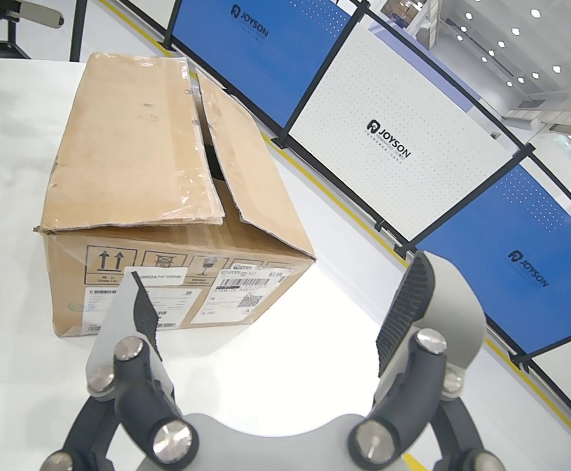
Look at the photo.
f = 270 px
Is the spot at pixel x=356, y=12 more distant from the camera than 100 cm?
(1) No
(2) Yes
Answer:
(2)
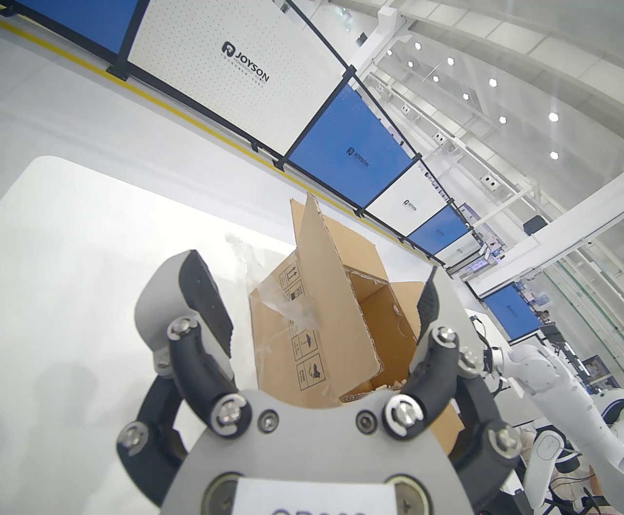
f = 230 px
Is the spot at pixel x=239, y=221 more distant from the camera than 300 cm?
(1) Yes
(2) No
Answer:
(2)
